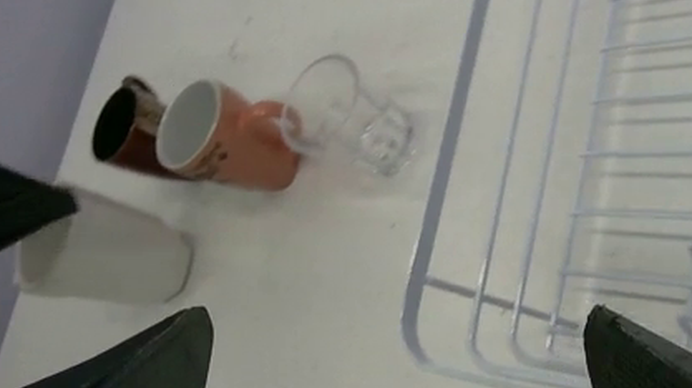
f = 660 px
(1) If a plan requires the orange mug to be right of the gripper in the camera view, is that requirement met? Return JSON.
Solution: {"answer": "no"}
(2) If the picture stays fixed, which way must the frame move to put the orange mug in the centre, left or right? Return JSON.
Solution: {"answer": "left"}
